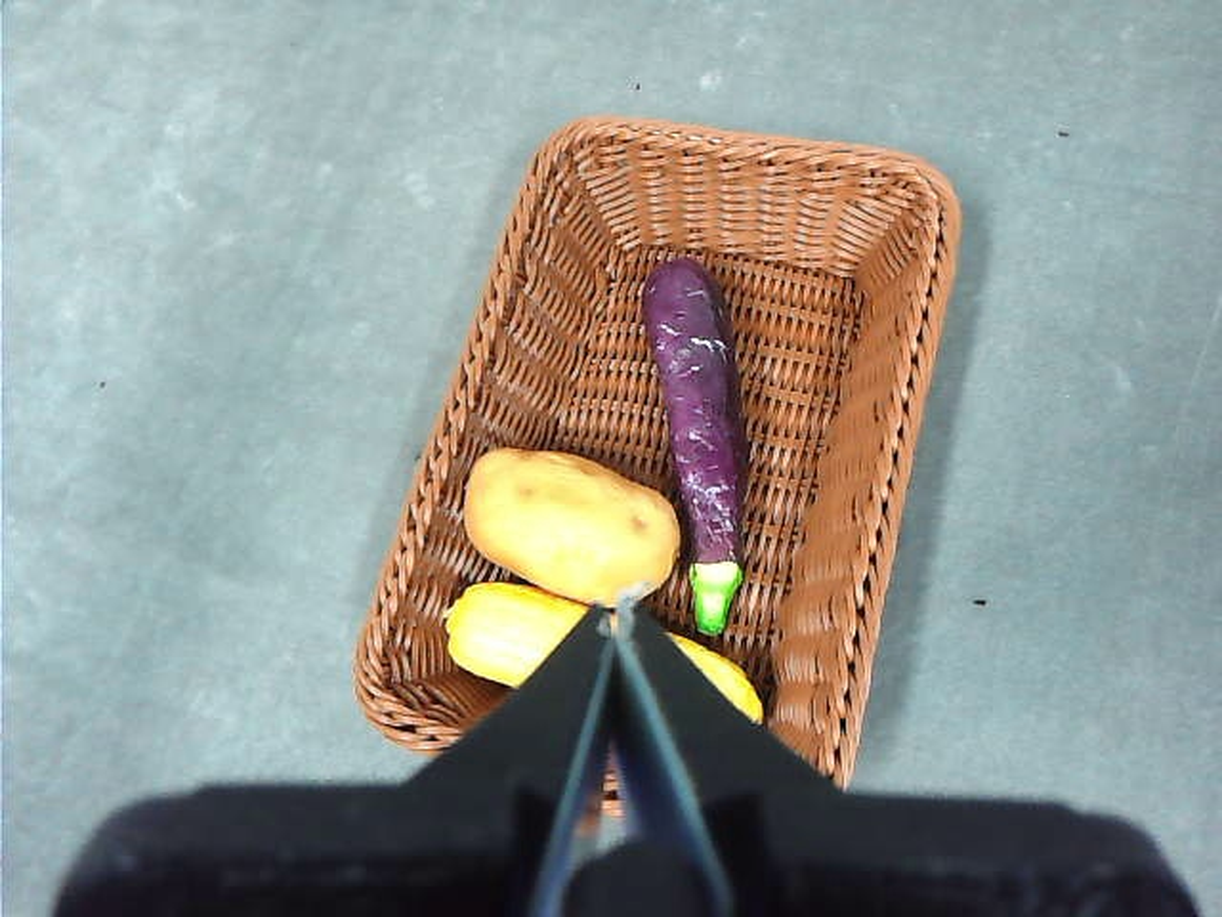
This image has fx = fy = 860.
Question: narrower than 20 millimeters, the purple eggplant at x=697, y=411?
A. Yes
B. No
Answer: B

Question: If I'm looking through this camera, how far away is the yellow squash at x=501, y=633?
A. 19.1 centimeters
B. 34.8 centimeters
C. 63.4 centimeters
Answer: B

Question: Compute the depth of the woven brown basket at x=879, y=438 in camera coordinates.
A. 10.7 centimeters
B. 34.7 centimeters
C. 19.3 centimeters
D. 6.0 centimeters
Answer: B

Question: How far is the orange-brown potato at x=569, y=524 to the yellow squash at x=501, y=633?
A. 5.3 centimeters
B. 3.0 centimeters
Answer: A

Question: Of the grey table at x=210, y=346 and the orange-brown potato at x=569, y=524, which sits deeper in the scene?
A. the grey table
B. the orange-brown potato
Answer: A

